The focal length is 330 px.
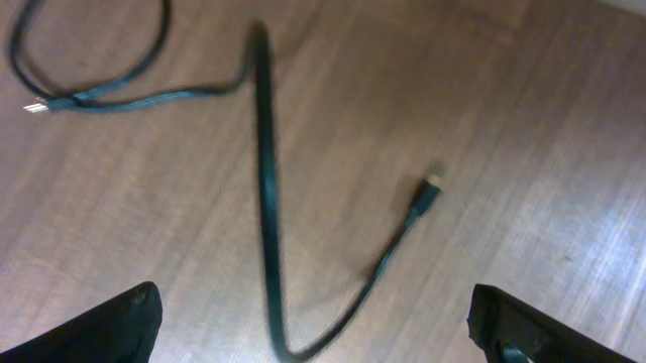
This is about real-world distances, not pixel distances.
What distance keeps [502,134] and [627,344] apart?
0.459 ft

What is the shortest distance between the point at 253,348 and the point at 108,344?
0.502 ft

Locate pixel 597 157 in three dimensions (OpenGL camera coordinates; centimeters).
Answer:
(17.1, 1.4, -19.9)

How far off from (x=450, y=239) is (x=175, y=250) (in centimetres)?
17.9

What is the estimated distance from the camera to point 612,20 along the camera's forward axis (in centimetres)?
20.5

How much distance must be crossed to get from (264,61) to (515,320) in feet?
0.675

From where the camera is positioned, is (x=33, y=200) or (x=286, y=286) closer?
(x=286, y=286)

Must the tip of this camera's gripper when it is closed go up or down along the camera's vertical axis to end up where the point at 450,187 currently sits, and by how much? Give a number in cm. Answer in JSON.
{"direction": "up", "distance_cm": 3.1}

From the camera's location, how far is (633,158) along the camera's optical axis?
0.198m

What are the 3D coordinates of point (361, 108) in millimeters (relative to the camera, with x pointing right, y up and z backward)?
(28, 48, -216)

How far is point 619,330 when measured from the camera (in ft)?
0.622

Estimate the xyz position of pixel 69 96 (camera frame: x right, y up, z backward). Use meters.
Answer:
(-0.183, 0.062, -0.236)

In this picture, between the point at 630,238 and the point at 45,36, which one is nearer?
the point at 630,238

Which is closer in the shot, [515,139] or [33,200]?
[515,139]

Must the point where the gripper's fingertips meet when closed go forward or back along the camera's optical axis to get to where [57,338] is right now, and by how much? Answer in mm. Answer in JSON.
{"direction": "back", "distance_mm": 33}

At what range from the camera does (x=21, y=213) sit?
9.12 inches

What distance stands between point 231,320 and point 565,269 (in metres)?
0.209

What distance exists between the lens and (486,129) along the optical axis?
207 millimetres

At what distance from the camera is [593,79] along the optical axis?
0.667ft

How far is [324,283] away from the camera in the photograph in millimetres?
207

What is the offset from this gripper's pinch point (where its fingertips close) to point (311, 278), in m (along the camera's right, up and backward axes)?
(-0.005, -0.028, -0.114)

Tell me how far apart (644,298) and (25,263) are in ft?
1.305

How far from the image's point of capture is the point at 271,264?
0.694 ft

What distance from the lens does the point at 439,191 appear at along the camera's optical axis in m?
0.205

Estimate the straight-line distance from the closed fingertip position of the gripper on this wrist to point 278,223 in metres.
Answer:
0.122
